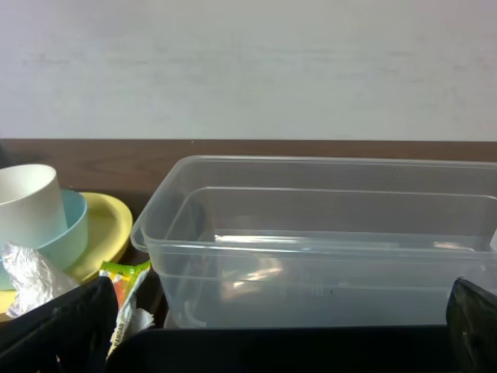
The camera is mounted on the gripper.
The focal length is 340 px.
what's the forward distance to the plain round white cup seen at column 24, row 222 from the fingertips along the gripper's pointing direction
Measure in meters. Roughly 0.176 m ahead of the tips.
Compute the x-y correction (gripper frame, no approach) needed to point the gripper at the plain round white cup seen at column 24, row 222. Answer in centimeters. You'd move 22.1 cm to the left and 7.8 cm down.
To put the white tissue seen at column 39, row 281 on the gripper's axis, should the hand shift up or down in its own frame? In the gripper frame, pointing straight at the white tissue seen at column 39, row 281 requires the gripper to move down.
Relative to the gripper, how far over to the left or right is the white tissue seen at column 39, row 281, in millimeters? Roughly 177 mm to the left.
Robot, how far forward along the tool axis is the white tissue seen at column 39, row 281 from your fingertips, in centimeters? 12.2 cm or so.
